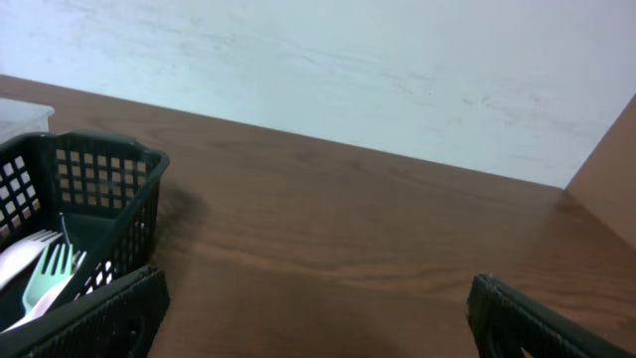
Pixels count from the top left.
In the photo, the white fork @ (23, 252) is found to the left of the gripper.
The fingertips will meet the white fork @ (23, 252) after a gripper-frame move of 0.243 m to the left, 0.095 m down and 0.142 m forward.
